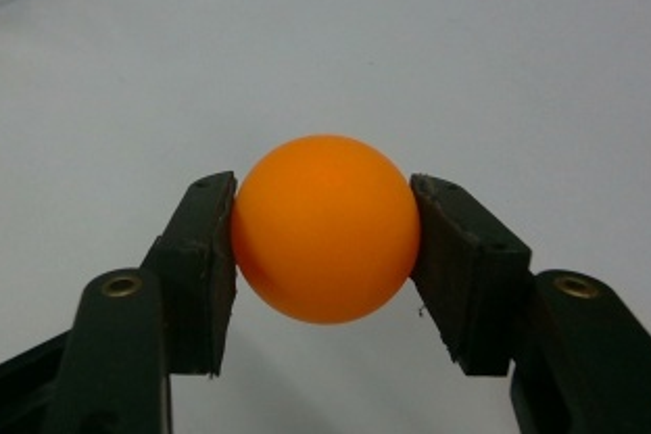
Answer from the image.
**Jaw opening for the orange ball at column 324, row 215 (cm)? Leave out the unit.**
3.5

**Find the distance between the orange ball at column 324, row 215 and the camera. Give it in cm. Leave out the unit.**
7.6

